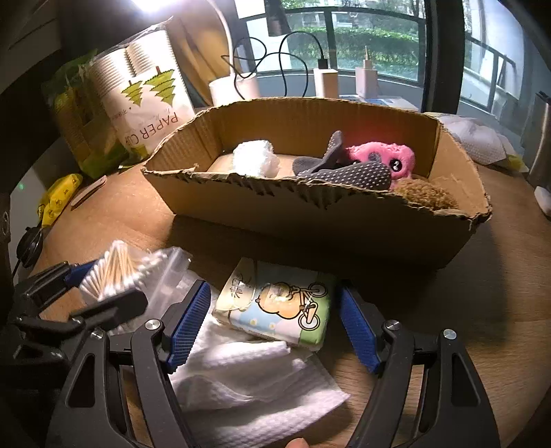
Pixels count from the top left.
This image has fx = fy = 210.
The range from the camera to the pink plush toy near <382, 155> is sixteen centimetres.
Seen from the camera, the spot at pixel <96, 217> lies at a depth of twenty-four centimetres.
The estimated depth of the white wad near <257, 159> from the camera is seventeen centimetres.
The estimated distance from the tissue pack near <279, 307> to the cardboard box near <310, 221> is five centimetres.
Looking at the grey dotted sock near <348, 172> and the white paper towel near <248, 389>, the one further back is the grey dotted sock.
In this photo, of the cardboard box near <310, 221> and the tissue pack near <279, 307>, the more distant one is the cardboard box.
